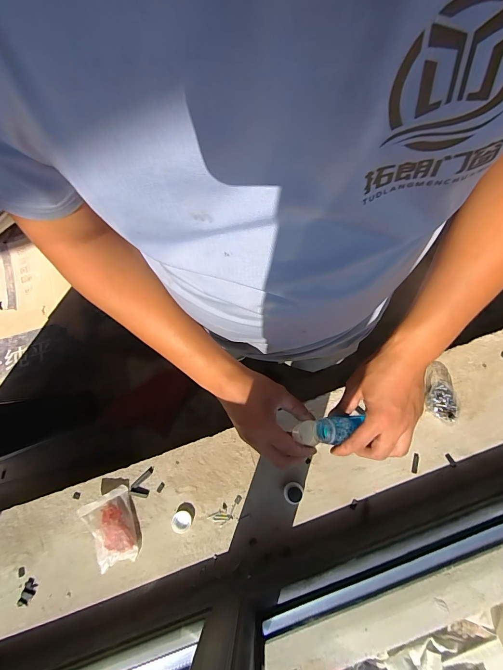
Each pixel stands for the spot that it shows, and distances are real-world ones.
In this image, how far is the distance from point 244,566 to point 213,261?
48.7 centimetres

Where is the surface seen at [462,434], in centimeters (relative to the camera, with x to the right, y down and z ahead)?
(36.8, 17.5, 55.9)

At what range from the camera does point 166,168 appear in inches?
6.78

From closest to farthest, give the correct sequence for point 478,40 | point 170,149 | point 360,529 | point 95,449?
1. point 478,40
2. point 170,149
3. point 360,529
4. point 95,449

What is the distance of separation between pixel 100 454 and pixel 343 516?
0.975 m

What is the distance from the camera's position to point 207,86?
0.465 ft

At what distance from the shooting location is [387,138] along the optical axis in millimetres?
149

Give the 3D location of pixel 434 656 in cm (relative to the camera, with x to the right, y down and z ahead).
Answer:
(59.2, 103.9, 103.3)

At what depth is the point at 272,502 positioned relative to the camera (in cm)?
53.3

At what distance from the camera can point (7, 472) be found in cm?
123.4

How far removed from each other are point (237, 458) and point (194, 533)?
0.133 metres

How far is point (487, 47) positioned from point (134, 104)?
0.147 metres

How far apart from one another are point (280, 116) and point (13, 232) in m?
1.906

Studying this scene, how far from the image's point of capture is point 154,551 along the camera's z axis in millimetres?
514

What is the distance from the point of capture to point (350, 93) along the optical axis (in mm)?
134

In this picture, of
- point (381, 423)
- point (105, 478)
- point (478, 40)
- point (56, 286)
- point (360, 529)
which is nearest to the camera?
point (478, 40)

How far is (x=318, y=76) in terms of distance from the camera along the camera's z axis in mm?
132

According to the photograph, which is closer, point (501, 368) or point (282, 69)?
point (282, 69)

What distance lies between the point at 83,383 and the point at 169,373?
1.106 ft

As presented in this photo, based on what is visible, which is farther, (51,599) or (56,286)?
(56,286)

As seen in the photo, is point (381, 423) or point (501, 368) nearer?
point (381, 423)

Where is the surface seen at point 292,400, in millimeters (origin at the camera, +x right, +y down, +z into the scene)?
(53, 84, 414)

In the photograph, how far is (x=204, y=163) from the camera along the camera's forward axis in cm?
16.9
